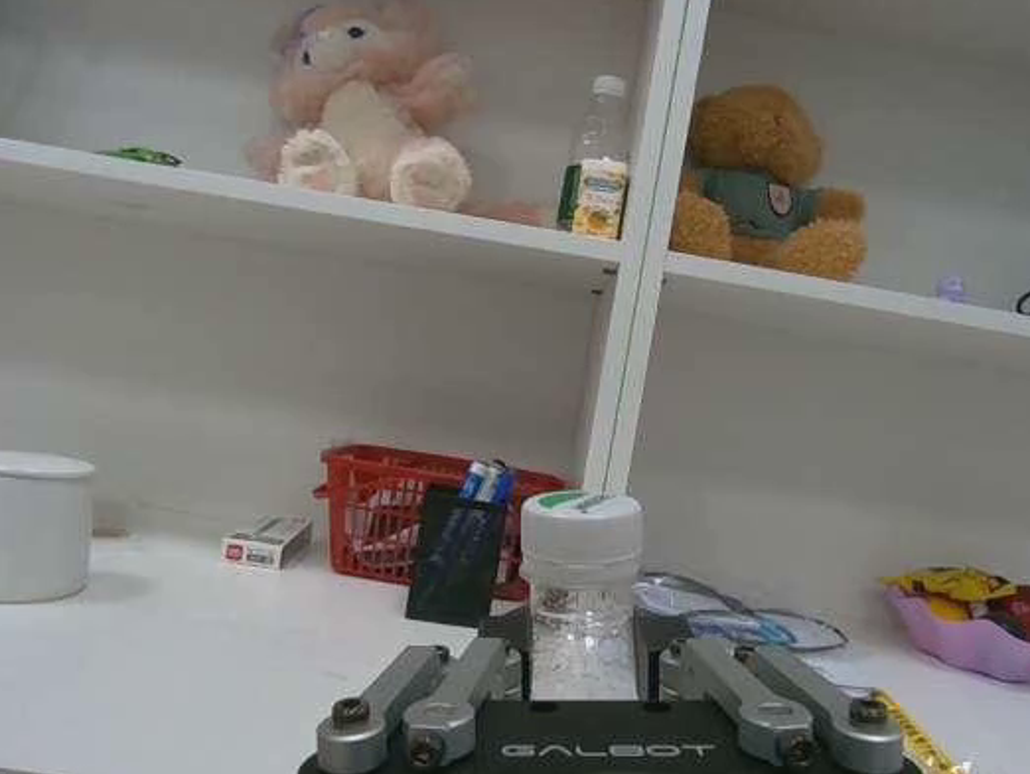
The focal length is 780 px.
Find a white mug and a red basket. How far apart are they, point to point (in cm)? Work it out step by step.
White mug: at (10, 526), depth ≈ 53.8 cm
Red basket: at (393, 510), depth ≈ 74.4 cm
Offset across the image ≈ 23.0 cm
Depth offset = 74.4 - 53.8 = 20.6 cm
Straight-line distance = sqrt(offset across the image^2 + depth offset^2) = sqrt(23.0^2 + 20.6^2) = 30.9 cm
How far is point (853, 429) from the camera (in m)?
0.918
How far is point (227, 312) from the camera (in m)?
0.899
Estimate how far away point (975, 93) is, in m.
0.887
